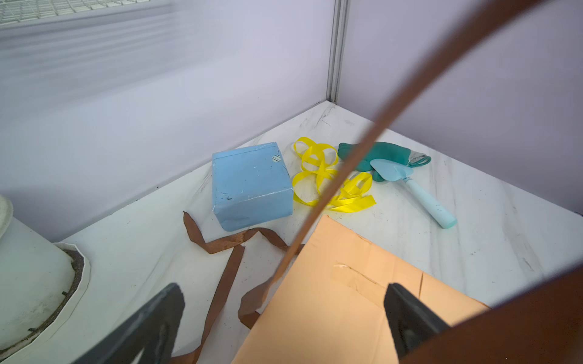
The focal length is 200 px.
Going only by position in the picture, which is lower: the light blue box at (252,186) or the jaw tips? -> the jaw tips
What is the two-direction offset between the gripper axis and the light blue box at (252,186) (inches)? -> left: 2.3; down: 3.2
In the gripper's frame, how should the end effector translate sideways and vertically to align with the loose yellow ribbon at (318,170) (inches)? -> right: 2.8; down: 4.2
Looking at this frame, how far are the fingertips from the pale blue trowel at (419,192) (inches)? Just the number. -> 15.7
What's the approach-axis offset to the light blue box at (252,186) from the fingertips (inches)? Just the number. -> 9.7
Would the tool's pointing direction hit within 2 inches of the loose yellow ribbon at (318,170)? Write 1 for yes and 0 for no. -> 0
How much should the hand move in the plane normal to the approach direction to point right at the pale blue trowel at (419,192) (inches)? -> right: 10.2; down: 4.4
